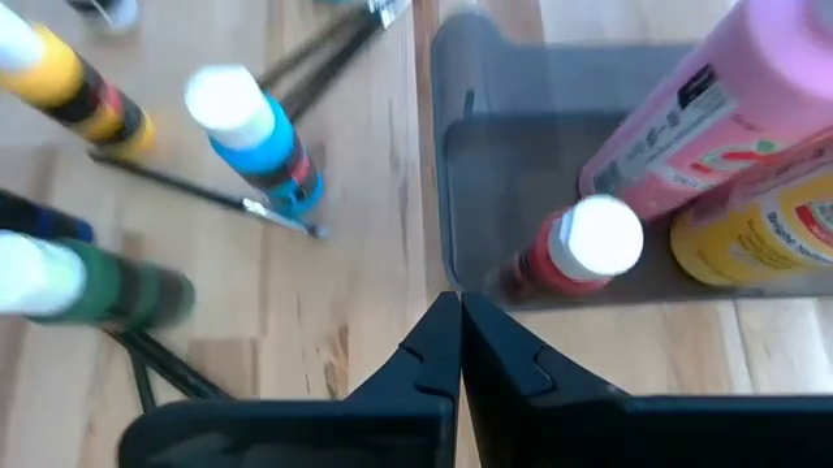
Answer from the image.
Measured horizontally, which is nearer the right border of the photo: the orange-yellow bottle at (752, 232) or the blue white-capped bottle at (241, 116)? -> the orange-yellow bottle
To get the blue white-capped bottle at (241, 116) more centred, should the arm rotate the camera a bit left? -> yes
From the viewpoint of someone looking out from the camera, is the small red white-capped bottle at (586, 248) on their left or right? -> right
With the origin at the orange-yellow bottle at (752, 232) and x increasing to the right in the image, is the small red white-capped bottle at (586, 248)'s x coordinate positive or negative? -> negative
